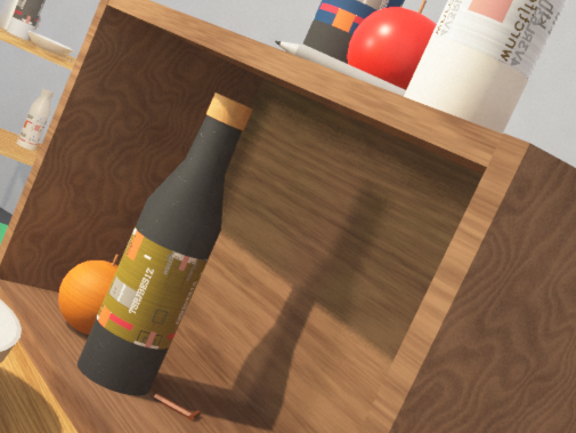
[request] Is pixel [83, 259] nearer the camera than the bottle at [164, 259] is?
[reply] No.
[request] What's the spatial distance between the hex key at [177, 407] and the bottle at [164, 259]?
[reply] 116 mm.
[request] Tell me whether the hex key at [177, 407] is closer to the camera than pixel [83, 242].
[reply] Yes.
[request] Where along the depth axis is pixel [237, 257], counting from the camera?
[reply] 812 mm.
